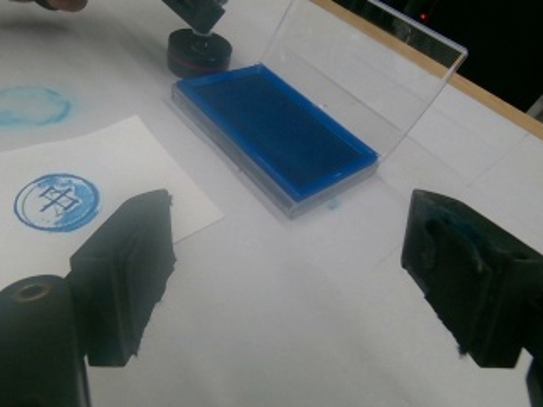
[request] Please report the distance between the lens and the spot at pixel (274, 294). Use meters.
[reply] 0.185 m.
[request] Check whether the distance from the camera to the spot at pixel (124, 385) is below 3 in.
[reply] No.
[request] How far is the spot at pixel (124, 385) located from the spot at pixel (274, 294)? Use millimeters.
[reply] 78 mm.
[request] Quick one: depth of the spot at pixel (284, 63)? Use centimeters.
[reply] 30.6 cm.
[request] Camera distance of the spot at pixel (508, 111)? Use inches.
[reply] 17.6 in.
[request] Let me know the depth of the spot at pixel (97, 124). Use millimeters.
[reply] 238 mm.
